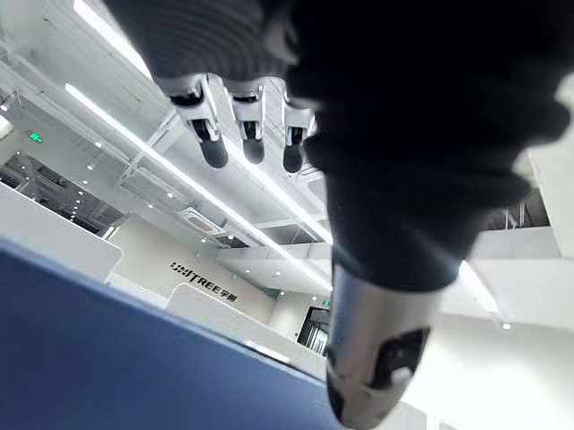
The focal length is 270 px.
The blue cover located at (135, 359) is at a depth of 71 mm.
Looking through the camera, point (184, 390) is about 107 mm away.
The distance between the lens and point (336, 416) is 90 mm.
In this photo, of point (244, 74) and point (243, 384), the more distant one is point (243, 384).
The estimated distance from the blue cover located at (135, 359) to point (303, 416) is 120 mm.
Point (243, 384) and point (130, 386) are 72 mm apart.
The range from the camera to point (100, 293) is 66 mm.
